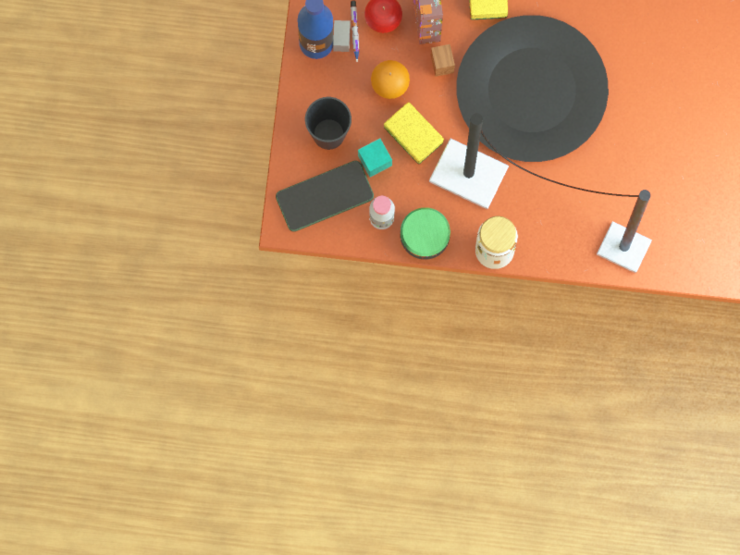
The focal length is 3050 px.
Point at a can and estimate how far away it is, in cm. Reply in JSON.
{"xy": [425, 233], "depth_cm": 517.1}
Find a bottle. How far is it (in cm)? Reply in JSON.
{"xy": [315, 30], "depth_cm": 511.7}
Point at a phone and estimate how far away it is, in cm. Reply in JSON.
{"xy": [324, 196], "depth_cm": 521.1}
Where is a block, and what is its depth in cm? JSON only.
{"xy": [442, 60], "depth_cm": 521.7}
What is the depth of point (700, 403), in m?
5.787
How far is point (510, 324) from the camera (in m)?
5.817
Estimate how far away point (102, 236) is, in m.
5.850
